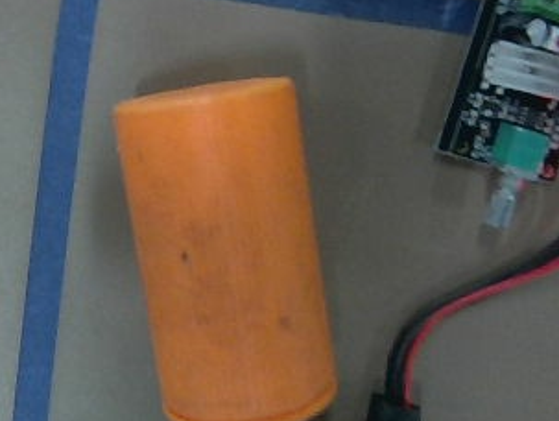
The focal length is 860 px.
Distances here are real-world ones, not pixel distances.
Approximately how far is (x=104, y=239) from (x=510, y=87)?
0.12 m

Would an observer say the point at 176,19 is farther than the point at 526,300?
No

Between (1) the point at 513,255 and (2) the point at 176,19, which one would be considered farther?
(1) the point at 513,255

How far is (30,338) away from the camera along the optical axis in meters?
0.24

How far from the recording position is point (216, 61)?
9.06 inches

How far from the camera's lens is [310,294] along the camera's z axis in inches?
8.31

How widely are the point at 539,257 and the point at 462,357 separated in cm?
3.6

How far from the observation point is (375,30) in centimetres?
23.2

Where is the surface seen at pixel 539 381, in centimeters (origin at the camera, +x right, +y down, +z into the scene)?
(7.5, 4.9, 25.6)

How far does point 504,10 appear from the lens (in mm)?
227

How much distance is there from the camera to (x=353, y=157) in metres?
0.24

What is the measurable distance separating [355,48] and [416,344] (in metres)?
0.09

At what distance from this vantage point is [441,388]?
0.832 ft

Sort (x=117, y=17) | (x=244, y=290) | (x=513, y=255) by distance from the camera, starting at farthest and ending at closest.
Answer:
(x=513, y=255)
(x=117, y=17)
(x=244, y=290)

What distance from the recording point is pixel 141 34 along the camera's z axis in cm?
22.7

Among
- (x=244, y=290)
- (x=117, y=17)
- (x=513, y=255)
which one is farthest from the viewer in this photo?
(x=513, y=255)

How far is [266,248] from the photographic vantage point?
0.20 metres

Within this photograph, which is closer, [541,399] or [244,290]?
[244,290]

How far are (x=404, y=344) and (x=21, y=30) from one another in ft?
0.45

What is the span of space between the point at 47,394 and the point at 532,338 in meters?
0.14

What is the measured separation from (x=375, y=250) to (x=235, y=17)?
0.08 m

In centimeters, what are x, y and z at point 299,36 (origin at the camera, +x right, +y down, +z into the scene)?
(0.5, -4.7, 23.1)

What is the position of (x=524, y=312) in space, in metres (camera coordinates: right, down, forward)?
(0.070, 0.029, 0.252)
